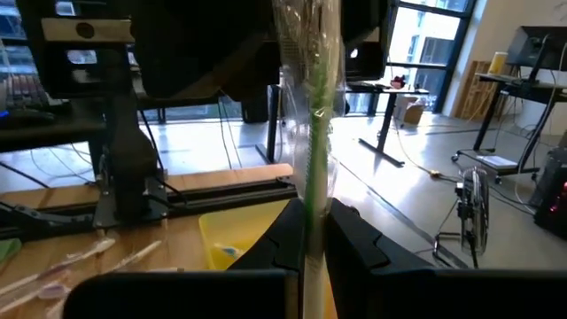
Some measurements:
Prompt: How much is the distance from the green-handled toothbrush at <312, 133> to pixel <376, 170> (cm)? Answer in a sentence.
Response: Measured in 3D, the distance from the green-handled toothbrush at <312, 133> to pixel <376, 170> is 301.5 centimetres.

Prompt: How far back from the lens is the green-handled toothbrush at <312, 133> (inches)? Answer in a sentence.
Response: The camera sees the green-handled toothbrush at <312, 133> at a depth of 3.5 inches.

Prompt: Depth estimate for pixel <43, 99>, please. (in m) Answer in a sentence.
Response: Relative to the camera, pixel <43, 99> sits at a depth of 0.874 metres.

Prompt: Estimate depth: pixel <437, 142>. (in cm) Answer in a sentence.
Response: The estimated depth of pixel <437, 142> from the camera is 393.5 centimetres.

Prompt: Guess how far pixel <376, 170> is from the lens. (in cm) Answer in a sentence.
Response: Pixel <376, 170> sits 296.4 centimetres from the camera.

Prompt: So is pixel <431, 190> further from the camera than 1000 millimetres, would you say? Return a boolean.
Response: true

